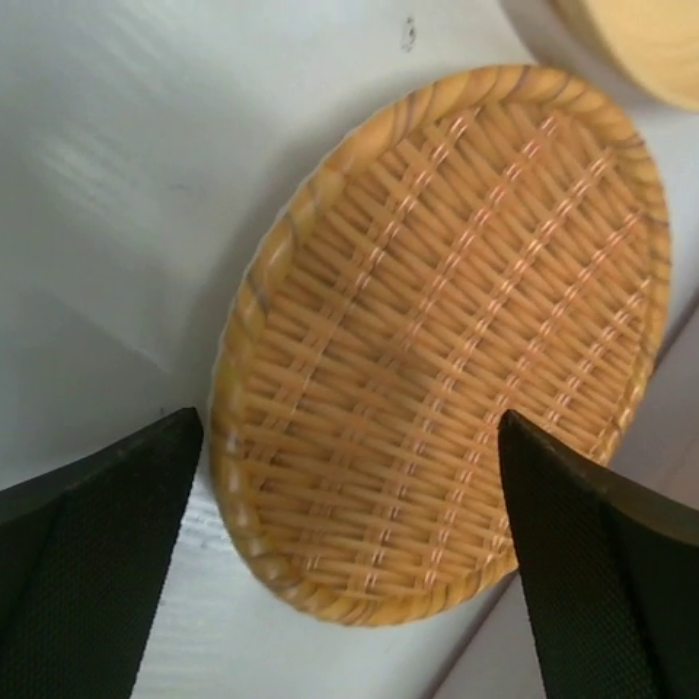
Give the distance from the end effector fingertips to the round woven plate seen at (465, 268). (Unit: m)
That's about 0.059 metres.
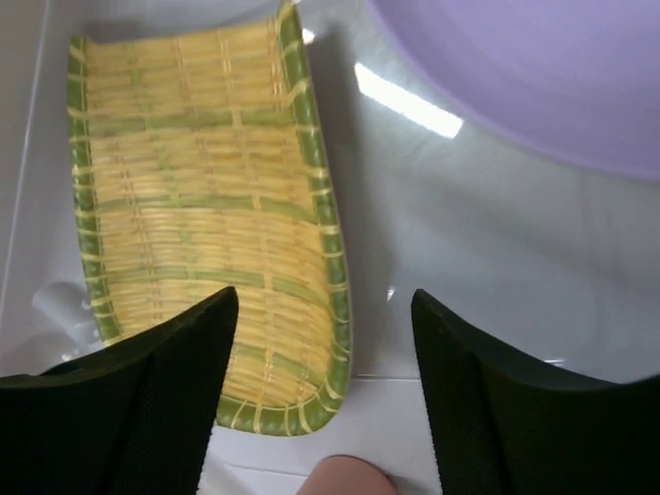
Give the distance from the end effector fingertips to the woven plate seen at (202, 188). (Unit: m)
That's about 0.107 metres.
